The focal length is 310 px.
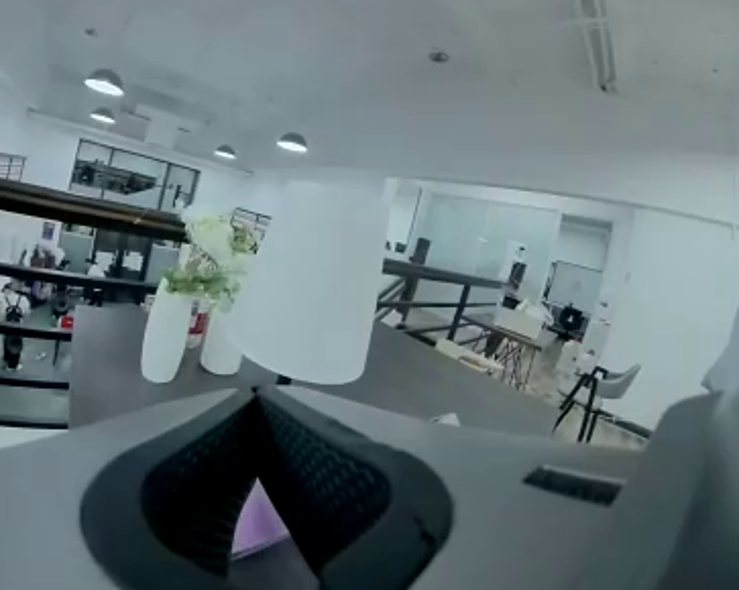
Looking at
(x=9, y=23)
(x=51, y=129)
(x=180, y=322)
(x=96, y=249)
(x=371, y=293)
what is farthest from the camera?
(x=96, y=249)

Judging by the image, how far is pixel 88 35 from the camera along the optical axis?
1.827m

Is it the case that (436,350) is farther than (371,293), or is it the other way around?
(436,350)

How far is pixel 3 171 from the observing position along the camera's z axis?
7.392 feet

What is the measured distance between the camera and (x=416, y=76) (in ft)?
11.466

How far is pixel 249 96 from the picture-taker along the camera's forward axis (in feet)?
13.240

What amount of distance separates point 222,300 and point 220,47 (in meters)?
4.209

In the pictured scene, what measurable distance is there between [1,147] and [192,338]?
5695mm

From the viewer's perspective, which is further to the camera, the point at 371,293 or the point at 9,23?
the point at 9,23

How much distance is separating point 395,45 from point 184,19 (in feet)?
8.372

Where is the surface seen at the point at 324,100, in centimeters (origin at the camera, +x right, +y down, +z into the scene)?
(-53.6, -303.6, 421.6)

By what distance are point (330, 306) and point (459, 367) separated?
0.956 metres

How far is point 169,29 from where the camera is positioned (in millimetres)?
2244

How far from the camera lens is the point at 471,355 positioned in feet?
5.564

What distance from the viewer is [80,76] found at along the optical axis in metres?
2.550

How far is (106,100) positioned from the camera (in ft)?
11.053

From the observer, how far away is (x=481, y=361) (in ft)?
5.460

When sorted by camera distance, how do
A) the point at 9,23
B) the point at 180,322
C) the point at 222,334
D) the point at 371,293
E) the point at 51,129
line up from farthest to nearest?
the point at 51,129
the point at 9,23
the point at 222,334
the point at 180,322
the point at 371,293

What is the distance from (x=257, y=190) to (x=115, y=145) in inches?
134.43

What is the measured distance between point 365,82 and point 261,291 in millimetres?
4498

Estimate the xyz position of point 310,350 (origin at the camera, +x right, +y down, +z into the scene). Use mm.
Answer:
(-50, 50, 273)

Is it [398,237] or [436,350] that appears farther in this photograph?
[398,237]

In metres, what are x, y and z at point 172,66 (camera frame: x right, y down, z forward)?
(-2.658, -3.325, 2.977)
